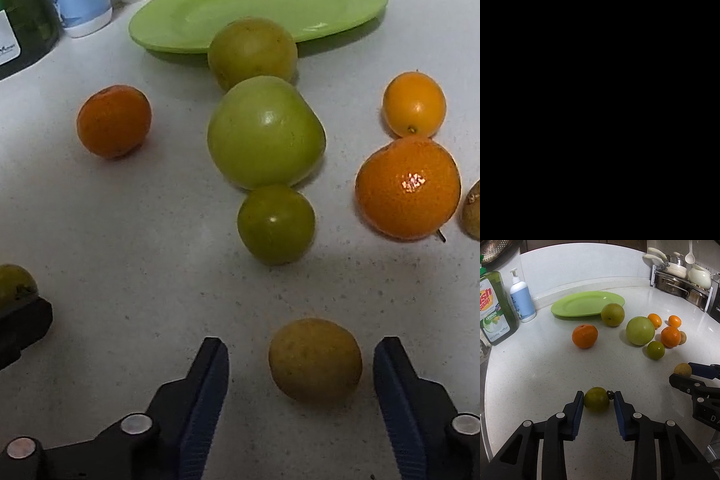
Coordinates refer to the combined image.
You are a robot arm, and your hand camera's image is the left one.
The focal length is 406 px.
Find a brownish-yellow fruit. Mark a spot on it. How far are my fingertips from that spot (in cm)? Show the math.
Where the fingertips would meet: at (303, 349), depth: about 12.9 cm
Brownish-yellow fruit: at (314, 360), depth: about 11.0 cm
Ahead = object depth - fingertip depth = 11.0 - 12.9 = -1.9 cm
Right of the fingertips: about 0.3 cm
Down from the fingertips: about -0.2 cm
Straight-line distance = sqrt(ahead^2 + right^2 + down^2) = sqrt((-1.9)^2 + 0.3^2 + (-0.2)^2) = 1.9 cm
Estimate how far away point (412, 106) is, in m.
0.18
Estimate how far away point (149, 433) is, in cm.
7.1
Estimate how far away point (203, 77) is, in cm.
25.4
